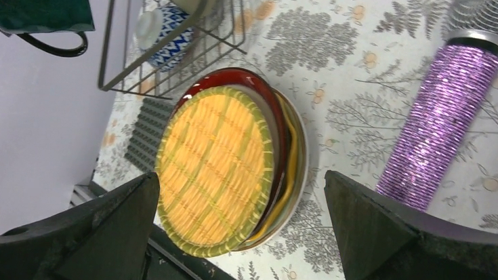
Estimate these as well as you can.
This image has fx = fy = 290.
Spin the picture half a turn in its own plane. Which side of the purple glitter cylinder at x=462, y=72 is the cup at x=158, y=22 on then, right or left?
right
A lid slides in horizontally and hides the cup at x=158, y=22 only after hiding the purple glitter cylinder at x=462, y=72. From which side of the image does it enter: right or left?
right
